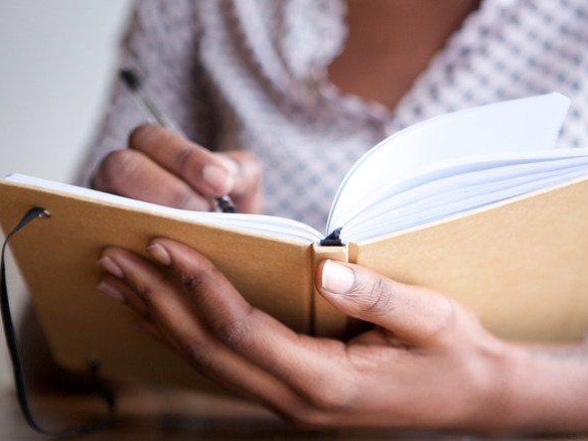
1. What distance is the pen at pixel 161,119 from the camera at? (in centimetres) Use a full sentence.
From where the picture was taken, the pen at pixel 161,119 is about 37.6cm away.
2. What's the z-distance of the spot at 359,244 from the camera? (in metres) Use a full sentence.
The depth of the spot at 359,244 is 0.240m.
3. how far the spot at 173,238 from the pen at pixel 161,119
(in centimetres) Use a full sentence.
The Euclidean distance from the spot at 173,238 to the pen at pixel 161,119 measures 13.7cm.
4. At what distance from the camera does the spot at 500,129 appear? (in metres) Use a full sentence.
The distance from the camera to the spot at 500,129 is 0.286m.
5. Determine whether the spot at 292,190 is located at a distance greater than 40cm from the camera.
yep
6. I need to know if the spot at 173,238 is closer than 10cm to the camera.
nope
